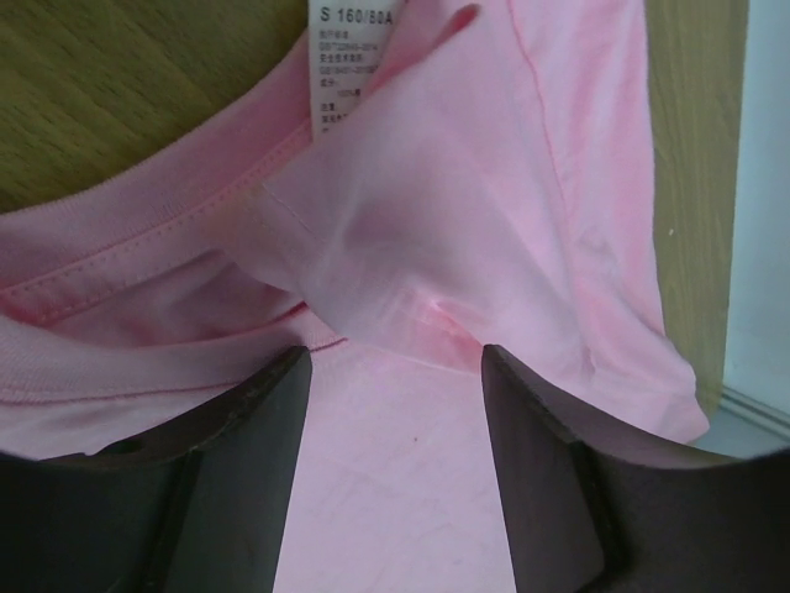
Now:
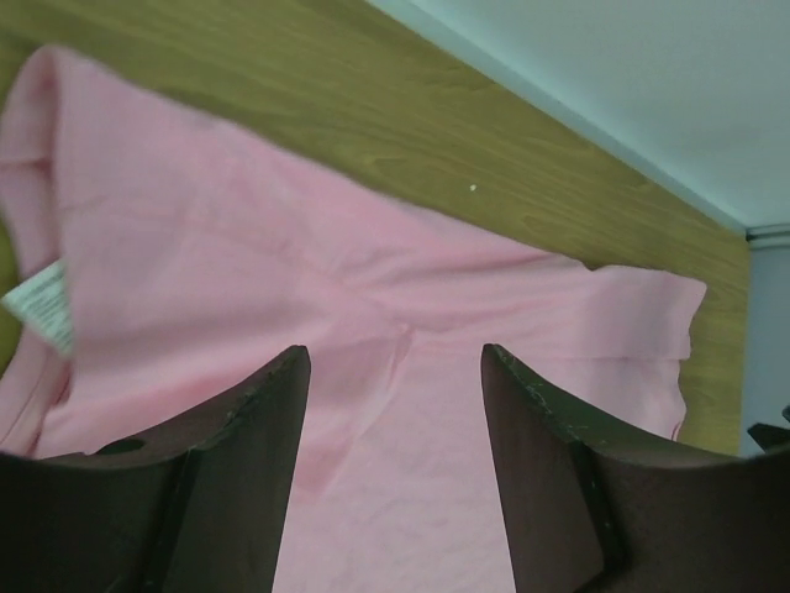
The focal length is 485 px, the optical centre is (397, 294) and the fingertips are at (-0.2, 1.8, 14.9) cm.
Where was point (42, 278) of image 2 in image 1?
[362, 4]
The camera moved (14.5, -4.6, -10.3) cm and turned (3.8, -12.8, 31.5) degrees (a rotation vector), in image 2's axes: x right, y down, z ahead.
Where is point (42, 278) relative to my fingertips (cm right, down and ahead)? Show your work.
Same point in image 1: (362, 4)
Lens distortion: small
Without the rotation = (362, 4) rotated by (-3.8, 12.8, -31.5) degrees = (334, 80)
Parallax in x = 334 − 42 = 292 px
Pixels from centre = 334 − 397 = -63 px
Depth = (focal length × move right − pixels from centre × move ahead) / parallax = (485 × 14.5 − (-63) × (-10.3)) / 292 = (7032.5 − 648.9) / 292 = 6383.6 / 292 = 21.9 cm
Right of the camera ≈ -16.3 cm
Down from the camera ≈ -0.7 cm
From the fingertips = (right, down, depth) − fingertips = (-16.3, -0.7, 21.9) − (-0.2, 1.8, 14.9) = (-16.1, -2.5, 7.0) cm
Between the fingers? no
